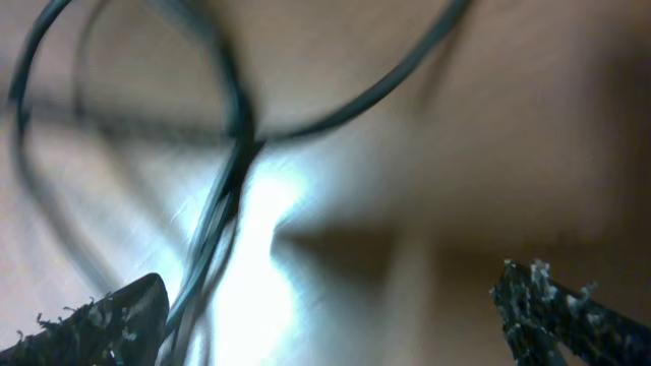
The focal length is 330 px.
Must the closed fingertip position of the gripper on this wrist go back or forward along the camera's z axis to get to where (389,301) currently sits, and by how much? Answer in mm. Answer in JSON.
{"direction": "forward", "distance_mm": 25}

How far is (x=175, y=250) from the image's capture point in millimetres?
141

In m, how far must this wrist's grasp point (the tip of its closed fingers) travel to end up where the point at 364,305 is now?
0.03

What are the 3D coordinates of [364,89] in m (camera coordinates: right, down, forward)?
(0.015, -0.033, 0.120)

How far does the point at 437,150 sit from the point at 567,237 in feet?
0.16

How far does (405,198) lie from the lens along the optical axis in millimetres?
117

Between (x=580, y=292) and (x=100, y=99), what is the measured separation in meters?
0.20

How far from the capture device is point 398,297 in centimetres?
11.9

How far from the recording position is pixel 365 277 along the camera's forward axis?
0.399ft

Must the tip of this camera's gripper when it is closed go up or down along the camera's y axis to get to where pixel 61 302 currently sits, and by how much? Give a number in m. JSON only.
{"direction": "down", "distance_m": 0.024}

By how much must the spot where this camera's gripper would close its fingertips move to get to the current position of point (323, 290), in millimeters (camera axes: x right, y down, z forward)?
(1, 7, 31)

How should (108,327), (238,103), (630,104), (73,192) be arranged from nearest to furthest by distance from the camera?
(108,327), (630,104), (238,103), (73,192)

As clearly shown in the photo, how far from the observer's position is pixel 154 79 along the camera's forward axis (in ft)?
0.47

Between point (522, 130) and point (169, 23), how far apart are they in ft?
0.47

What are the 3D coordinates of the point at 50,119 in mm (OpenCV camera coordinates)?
(-130, -30, 157)

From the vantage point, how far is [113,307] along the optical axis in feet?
0.24

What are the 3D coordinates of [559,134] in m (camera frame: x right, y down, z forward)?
(0.076, -0.015, 0.105)

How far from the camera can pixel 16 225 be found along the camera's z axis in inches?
6.47

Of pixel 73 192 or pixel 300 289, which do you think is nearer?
pixel 300 289

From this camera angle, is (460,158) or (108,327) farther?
(460,158)

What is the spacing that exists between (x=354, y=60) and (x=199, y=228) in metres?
0.09

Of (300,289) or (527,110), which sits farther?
(300,289)

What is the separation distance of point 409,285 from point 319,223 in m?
0.04

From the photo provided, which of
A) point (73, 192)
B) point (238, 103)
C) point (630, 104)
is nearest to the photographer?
point (630, 104)

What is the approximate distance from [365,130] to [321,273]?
2.22 inches

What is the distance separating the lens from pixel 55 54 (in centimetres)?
15.5

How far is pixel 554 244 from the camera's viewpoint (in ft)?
0.35
